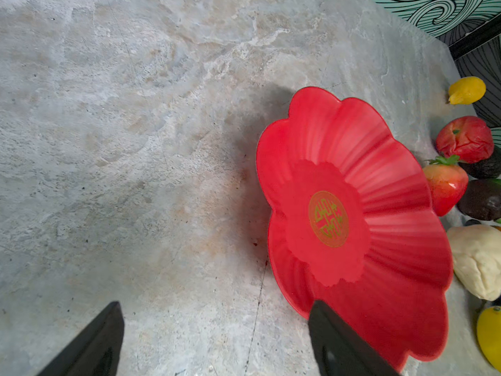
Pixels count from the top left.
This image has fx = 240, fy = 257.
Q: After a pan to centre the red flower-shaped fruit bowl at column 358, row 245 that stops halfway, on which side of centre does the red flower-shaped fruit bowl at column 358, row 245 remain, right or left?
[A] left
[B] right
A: [B]
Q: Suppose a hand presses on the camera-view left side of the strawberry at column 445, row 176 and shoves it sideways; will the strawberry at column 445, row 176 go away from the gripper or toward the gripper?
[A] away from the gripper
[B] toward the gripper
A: [A]
